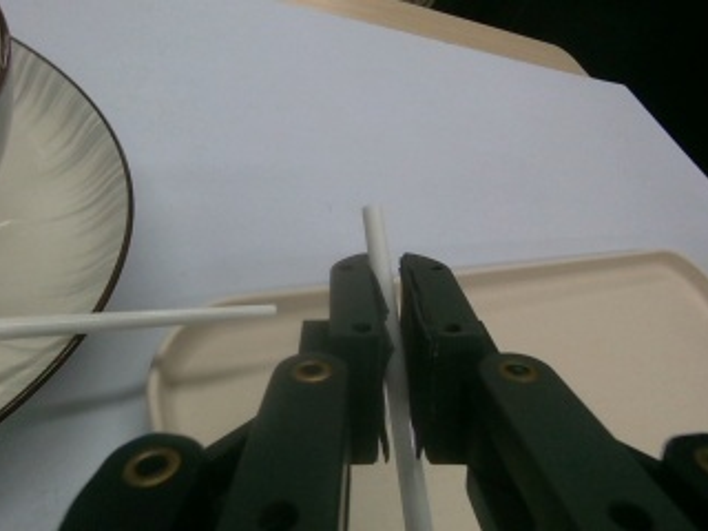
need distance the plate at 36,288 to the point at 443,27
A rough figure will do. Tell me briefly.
distance from the plate at 36,288 to the point at 443,27 is roughly 46 centimeters

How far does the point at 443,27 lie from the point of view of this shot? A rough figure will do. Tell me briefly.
In camera coordinates, the point at 443,27 has a depth of 49 centimeters.

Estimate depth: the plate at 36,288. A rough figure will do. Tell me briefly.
Along the camera's viewing axis, the plate at 36,288 is 14 centimeters out.

